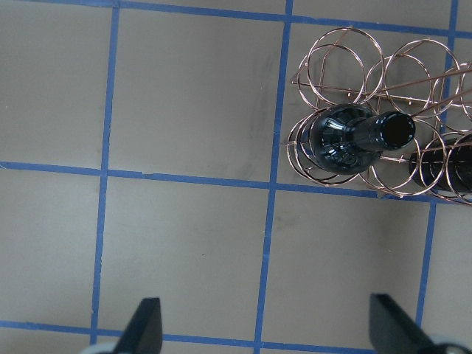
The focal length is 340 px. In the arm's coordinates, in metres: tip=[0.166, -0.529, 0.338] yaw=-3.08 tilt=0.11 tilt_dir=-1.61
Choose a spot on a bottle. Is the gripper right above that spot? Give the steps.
Bottle: pixel (348, 138)
Where the gripper would land: (244, 216)
Error right in the picture ≈ 0.091 m
Error up in the picture ≈ 0.091 m
Picture right, in the arm's axes = (cos(yaw), sin(yaw)) = (cos(-3.08), sin(-3.08)) = (-0.998, -0.062)
Picture up, in the arm's axes = (-sin(yaw), cos(yaw)) = (0.062, -0.998)
Move = error right × picture right + error up × picture up = 0.091 × (-0.998, -0.062) + 0.091 × (0.062, -0.998) = (-0.085, -0.096) m
Goal = tip + move = (0.166, -0.529) + (-0.085, -0.096) = (0.081, -0.625) m
Distance to move = √((-0.085)² + (-0.096)²) = 0.128 m
Lined up (within 0.02 m)? 0.128 ≥ 0.02, so no
